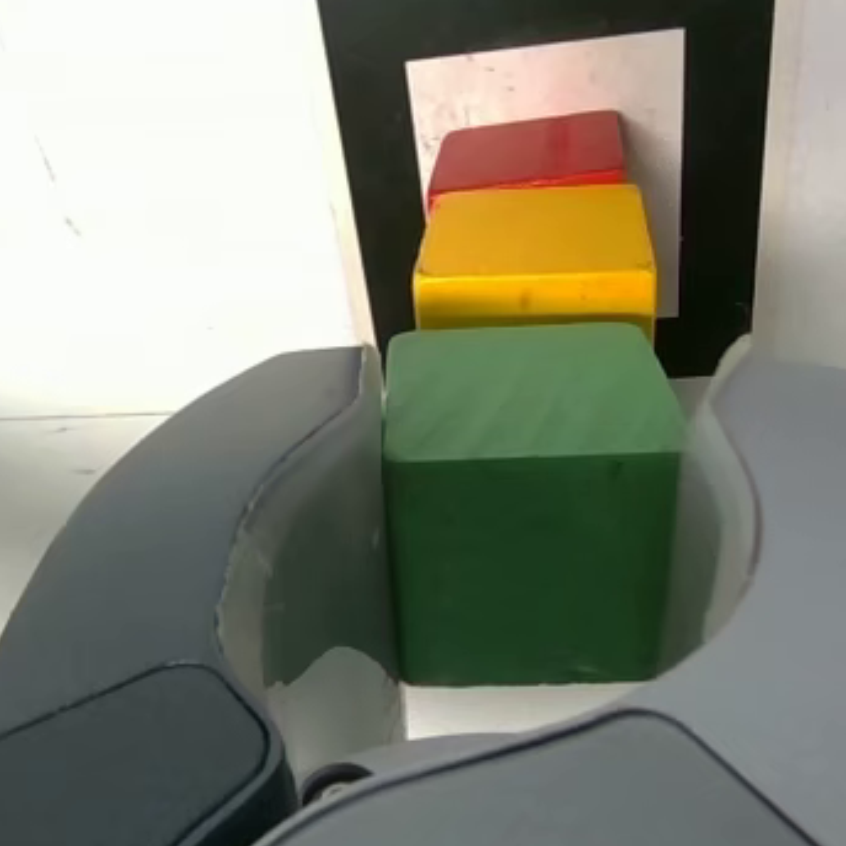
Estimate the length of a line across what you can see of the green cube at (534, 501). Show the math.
Real size: about 5.3 cm
Edges: (530, 328), (539, 682)
Size in pixels = sqrt((539 - 530)^2 + (682 - 328)^2) = 354 px
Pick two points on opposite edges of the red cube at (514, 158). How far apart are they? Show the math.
Real size: about 4.0 cm
Edges: (434, 170), (624, 144)
Size in pixels = sqrt((624 - 434)^2 + (170 - 144)^2) = 192 px
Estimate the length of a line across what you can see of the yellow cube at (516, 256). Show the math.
Real size: about 4.0 cm
Edges: (422, 253), (653, 261)
Size in pixels = sqrt((653 - 422)^2 + (261 - 253)^2) = 231 px
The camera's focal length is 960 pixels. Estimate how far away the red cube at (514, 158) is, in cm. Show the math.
Distance from the camera = focal length * real size / size in pixels = 960 * 4.0 / 192 = 20.0 cm
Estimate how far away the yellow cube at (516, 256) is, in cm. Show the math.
Distance from the camera = focal length * real size / size in pixels = 960 * 4.0 / 231 = 16.6 cm
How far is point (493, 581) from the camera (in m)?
0.12
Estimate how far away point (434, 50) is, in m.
0.22
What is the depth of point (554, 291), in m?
0.16
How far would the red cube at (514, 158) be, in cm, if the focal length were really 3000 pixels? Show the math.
Distance from the camera = focal length * real size / size in pixels = 3000 * 4.0 / 192 = 62.5 cm
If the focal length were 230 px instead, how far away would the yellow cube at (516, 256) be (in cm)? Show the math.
Distance from the camera = focal length * real size / size in pixels = 230 * 4.0 / 231 = 4.0 cm
